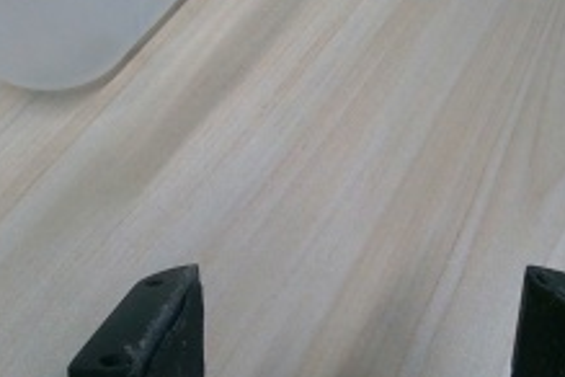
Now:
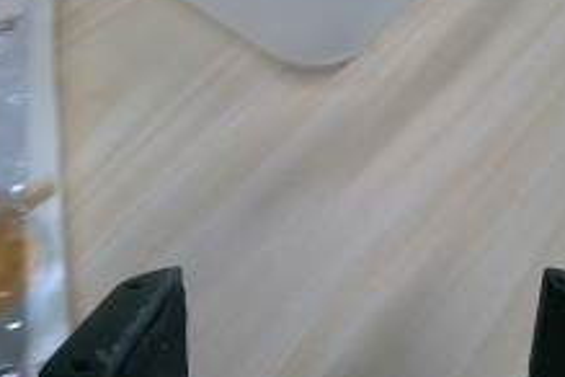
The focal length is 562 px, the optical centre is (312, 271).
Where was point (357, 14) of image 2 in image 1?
[123, 20]
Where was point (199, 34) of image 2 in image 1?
out of view
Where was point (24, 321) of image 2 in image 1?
out of view
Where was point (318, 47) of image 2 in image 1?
[75, 65]
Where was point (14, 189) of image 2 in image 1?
out of view
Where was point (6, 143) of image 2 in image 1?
out of view
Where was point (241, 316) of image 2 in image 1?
out of view
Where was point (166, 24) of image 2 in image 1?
out of view
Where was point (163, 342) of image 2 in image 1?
on the gripper
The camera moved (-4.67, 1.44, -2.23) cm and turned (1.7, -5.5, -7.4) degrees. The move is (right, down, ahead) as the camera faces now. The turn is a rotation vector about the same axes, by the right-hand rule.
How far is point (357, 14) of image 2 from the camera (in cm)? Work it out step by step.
Same point in image 1: (123, 20)
Lens distortion: small
With the camera's turn undone = (123, 20) rotated by (-1.7, 5.5, 7.4) degrees = (214, 28)
Shift in x = 214 - 357 = -143 px
Pixels from centre = 214 - 312 = -98 px
Depth = (focal length * move right - pixels from centre * move ahead) / shift = (562 * (-4.67) - (-98) * (-2.23)) / (-143) = (-2624.54 - 218.54) / (-143) = -2843.08 / (-143) = 19.9 cm
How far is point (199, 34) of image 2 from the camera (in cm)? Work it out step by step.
Same point in image 1: out of view, so can't triangulate
Depth: about 19.1 cm
